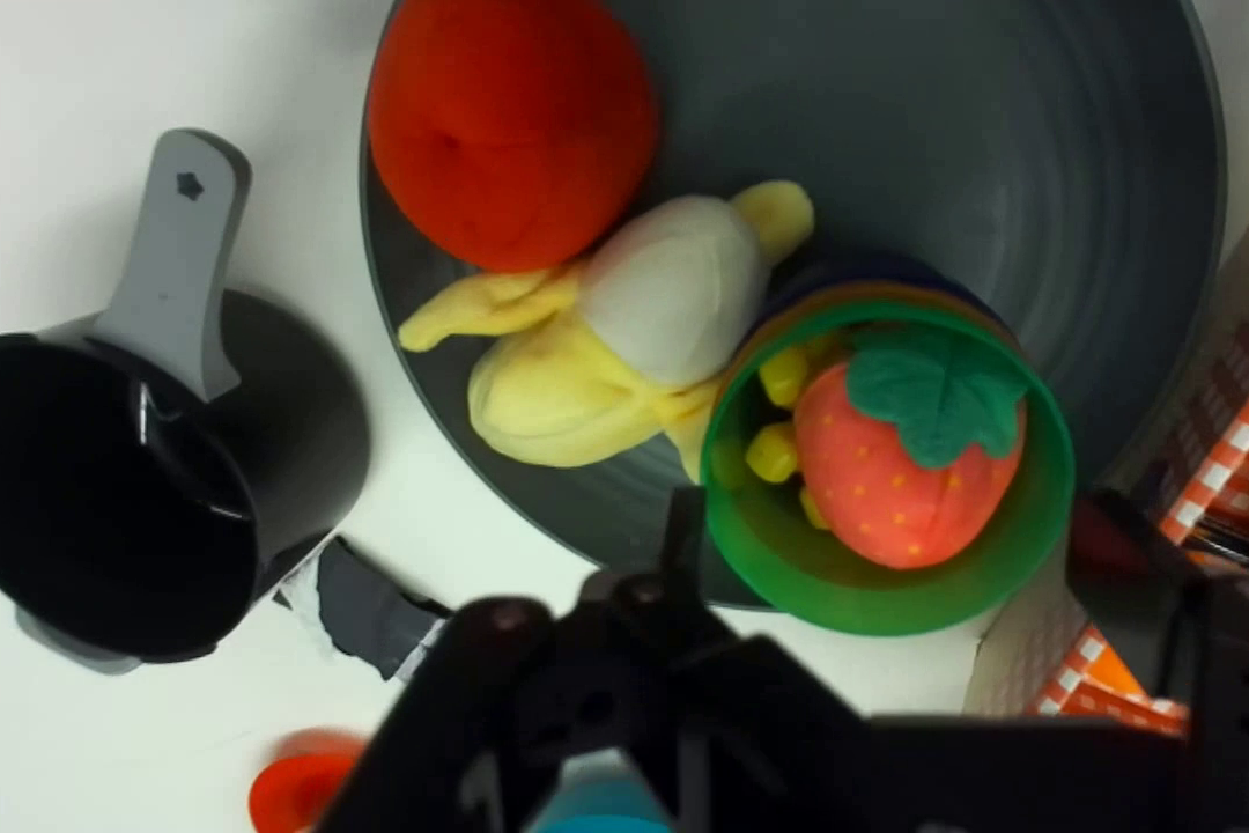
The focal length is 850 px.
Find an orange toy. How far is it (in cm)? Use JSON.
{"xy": [515, 123], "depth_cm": 20.2}
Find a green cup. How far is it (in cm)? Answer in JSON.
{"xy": [869, 599], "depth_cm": 20.1}
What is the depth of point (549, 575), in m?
0.352
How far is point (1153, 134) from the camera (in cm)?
23.7
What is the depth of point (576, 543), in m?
0.304
